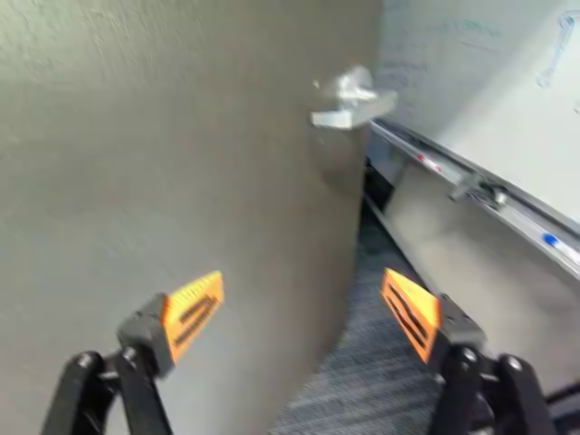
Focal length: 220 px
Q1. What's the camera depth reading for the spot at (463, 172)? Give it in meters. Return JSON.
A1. {"estimate_m": 0.753}

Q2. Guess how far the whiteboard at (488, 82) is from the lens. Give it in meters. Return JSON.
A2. {"estimate_m": 0.625}

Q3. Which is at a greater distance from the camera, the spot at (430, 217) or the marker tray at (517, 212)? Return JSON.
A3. {"estimate": "spot at (430, 217)"}

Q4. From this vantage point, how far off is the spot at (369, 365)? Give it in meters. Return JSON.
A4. {"estimate_m": 0.921}

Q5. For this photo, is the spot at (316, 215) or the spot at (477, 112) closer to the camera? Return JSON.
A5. {"estimate": "spot at (316, 215)"}

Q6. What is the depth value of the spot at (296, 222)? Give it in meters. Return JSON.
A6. {"estimate_m": 0.396}

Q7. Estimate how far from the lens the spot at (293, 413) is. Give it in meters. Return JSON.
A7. {"estimate_m": 0.812}

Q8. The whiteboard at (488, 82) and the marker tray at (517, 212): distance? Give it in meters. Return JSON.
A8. {"estimate_m": 0.395}

